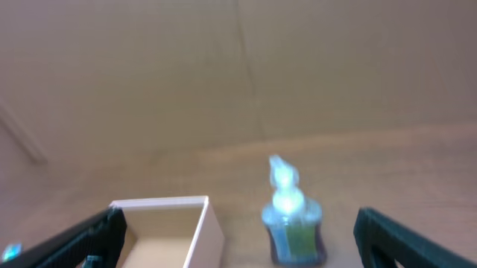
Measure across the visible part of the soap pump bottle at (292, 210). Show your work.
True size ≈ 8.0 cm
Edges: (261, 214), (321, 208)
Size in pixels = √((321 − 261)² + (214 − 208)²) = 60 px
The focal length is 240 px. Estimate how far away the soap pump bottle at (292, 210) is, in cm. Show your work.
Depth = focal length × true size / size in pixels = 240 × 8.0 / 60 = 32.0 cm
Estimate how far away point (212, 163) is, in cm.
64.9
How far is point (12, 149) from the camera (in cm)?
87.8
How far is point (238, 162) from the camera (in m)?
0.624
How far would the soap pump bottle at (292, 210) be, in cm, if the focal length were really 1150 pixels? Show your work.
Depth = focal length × true size / size in pixels = 1150 × 8.0 / 60 = 153.3 cm
